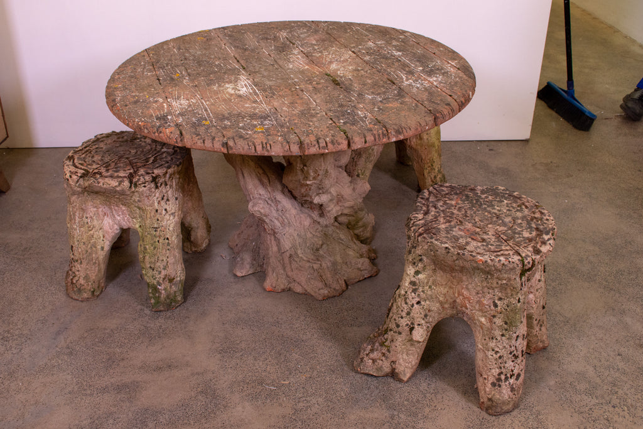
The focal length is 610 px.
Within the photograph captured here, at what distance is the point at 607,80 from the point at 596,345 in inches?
112

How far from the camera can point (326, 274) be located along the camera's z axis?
237cm

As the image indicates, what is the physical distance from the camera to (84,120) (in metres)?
3.43

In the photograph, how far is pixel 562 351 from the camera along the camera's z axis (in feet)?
6.81

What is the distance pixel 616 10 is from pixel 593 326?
4310 mm

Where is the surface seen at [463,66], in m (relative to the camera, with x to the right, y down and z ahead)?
(0.51, -0.54, 2.21)

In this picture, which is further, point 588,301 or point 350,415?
point 588,301

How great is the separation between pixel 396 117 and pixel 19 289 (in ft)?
5.29

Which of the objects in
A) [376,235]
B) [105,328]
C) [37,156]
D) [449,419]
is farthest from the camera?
[37,156]

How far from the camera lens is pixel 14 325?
2.20m

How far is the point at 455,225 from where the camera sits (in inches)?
69.8

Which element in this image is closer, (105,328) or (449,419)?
(449,419)

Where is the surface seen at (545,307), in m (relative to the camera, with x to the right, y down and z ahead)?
(0.74, 0.31, 2.00)

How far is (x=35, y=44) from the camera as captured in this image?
3184mm

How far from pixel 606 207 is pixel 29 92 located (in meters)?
3.04

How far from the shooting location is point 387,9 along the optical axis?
3172 mm

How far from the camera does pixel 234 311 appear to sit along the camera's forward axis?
227 cm

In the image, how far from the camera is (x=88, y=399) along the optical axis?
6.23ft

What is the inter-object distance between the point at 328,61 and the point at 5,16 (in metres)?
1.90

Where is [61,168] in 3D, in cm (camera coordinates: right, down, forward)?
(-139, -25, 325)

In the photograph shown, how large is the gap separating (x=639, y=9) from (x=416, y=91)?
13.5ft

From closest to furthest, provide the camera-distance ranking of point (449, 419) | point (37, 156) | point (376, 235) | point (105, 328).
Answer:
point (449, 419), point (105, 328), point (376, 235), point (37, 156)
